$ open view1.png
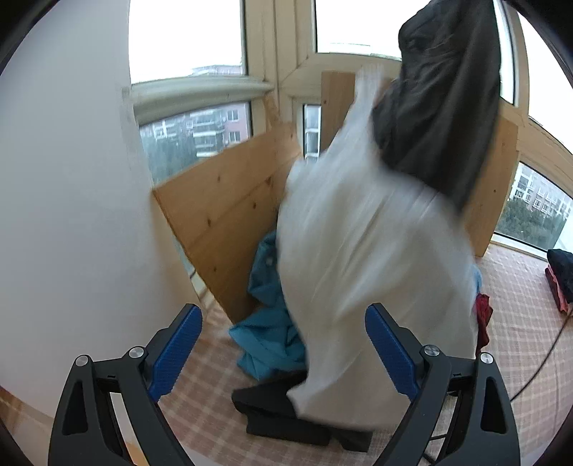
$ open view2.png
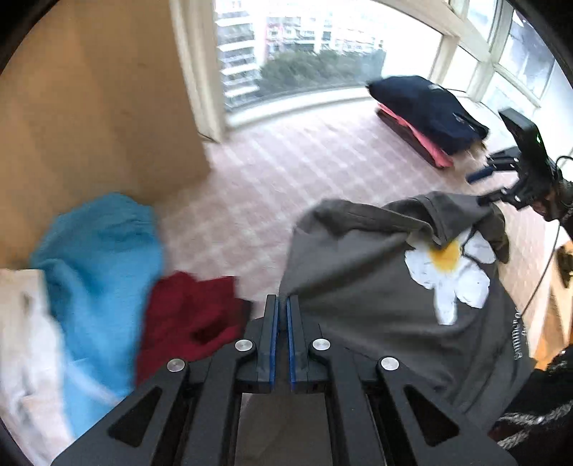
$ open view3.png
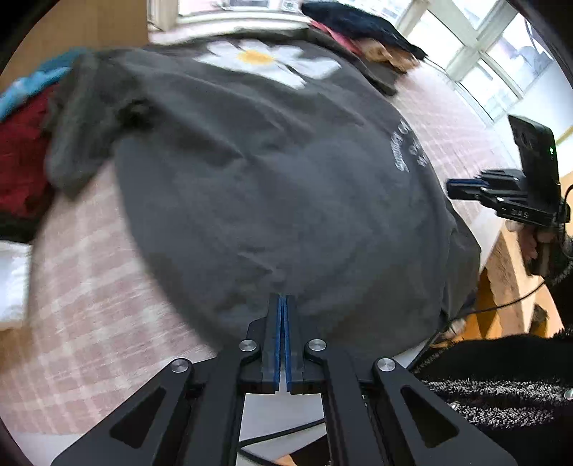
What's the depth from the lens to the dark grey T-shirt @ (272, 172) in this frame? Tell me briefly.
148mm, roughly.

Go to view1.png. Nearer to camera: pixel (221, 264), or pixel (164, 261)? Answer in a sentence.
It's pixel (164, 261).

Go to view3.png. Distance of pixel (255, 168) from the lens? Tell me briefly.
Approximately 149mm.

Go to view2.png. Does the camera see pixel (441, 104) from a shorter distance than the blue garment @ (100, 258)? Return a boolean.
false

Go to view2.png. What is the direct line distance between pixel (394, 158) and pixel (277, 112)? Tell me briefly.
~229mm

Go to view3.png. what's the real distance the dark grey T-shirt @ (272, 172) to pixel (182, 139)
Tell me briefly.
About 78mm, straight-line.

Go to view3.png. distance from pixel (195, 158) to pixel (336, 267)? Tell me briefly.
Roughly 126mm in a straight line.

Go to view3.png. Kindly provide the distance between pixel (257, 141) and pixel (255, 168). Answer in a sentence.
I'd say 26mm.

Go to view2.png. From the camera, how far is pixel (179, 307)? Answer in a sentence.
The camera is 177mm from pixel (179, 307).

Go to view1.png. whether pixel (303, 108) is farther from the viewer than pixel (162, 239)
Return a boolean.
true

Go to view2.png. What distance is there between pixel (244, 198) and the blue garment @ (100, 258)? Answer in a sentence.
They're about 194mm apart.

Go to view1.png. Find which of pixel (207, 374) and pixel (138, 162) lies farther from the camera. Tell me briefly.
Pixel (207, 374).

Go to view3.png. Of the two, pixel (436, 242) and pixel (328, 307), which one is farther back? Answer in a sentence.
The farther one is pixel (436, 242).

